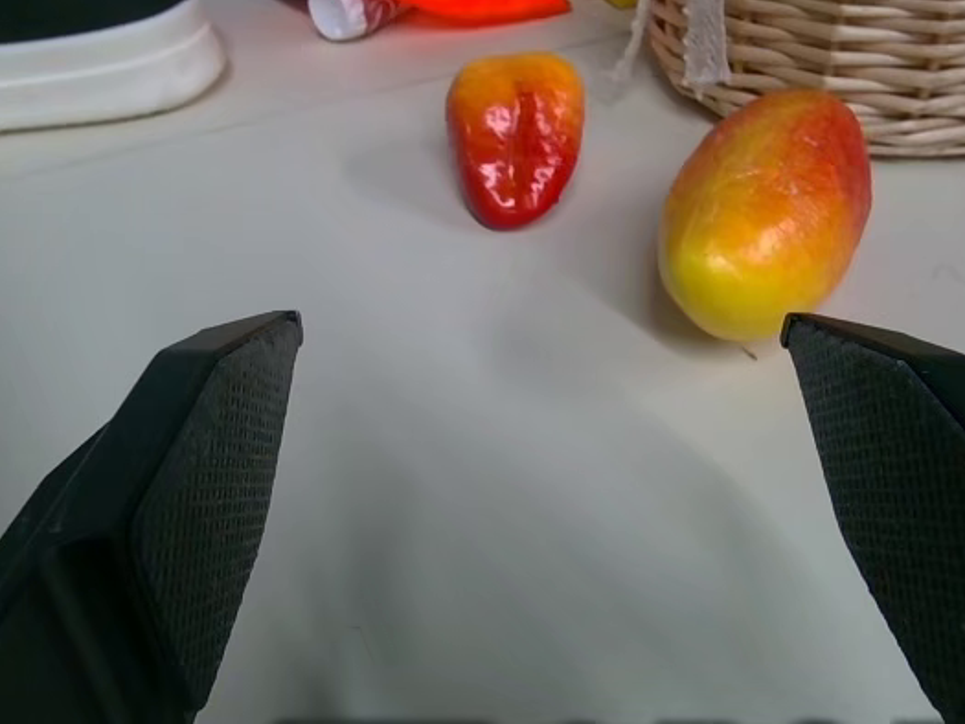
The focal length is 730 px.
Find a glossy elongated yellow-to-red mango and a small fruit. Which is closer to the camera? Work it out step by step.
Glossy elongated yellow-to-red mango: at (765, 214), depth ≈ 18.6 cm
Small fruit: at (511, 107), depth ≈ 26.0 cm
Compare the depths: 18.6 < 26.0
Closer: glossy elongated yellow-to-red mango
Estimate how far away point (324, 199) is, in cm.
28.6
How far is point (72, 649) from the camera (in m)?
0.057
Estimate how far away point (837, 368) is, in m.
0.089
